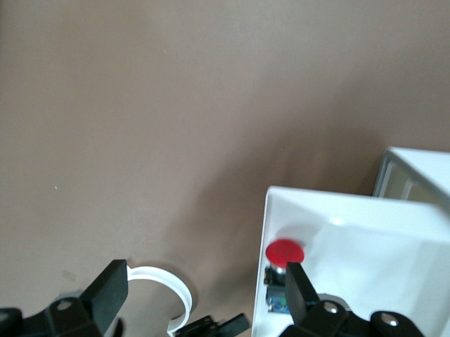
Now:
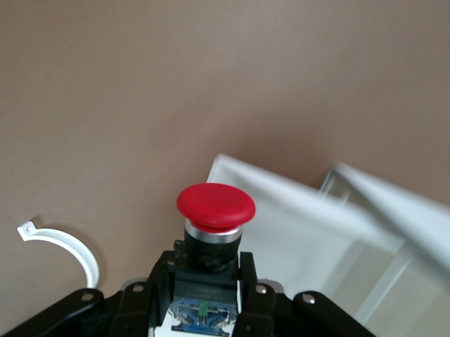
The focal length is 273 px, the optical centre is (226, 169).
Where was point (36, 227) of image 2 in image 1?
[131, 268]
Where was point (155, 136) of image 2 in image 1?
[206, 169]
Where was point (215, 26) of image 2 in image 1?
[232, 55]
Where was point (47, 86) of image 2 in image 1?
[106, 152]
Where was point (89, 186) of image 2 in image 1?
[163, 225]
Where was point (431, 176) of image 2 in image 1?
out of view
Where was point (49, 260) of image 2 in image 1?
[148, 292]
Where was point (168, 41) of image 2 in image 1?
[193, 83]
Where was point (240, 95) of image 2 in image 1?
[274, 111]
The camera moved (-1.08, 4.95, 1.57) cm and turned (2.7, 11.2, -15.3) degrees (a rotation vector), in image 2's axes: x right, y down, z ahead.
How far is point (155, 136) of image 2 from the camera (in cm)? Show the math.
Match in image 1: (206, 169)
Lens distortion: small
Without the rotation = (206, 169) rotated by (-2.7, -11.2, 15.3) degrees = (150, 169)
Shift in y = 169 − 136 = 33 px
Pixels from centre = 169 − 169 = 0 px
Depth = (focal length × move down − pixels from centre × move ahead) / shift = (273 × 4.95 − 0 × 1.57) / 33 = (1351.35 − 0) / 33 = 1351.35 / 33 = 40.9 cm
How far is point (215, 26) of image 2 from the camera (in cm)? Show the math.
Match in image 1: (232, 55)
Lens distortion: small
Without the rotation = (232, 55) rotated by (-2.7, -11.2, 15.3) degrees = (207, 68)
Shift in y = 68 − 26 = 42 px
Pixels from centre = 68 − 169 = -101 px
Depth = (focal length × move down − pixels from centre × move ahead) / shift = (273 × 4.95 − (-101) × 1.57) / 42 = (1351.35 − (-158.57)) / 42 = 1509.92 / 42 = 36.0 cm
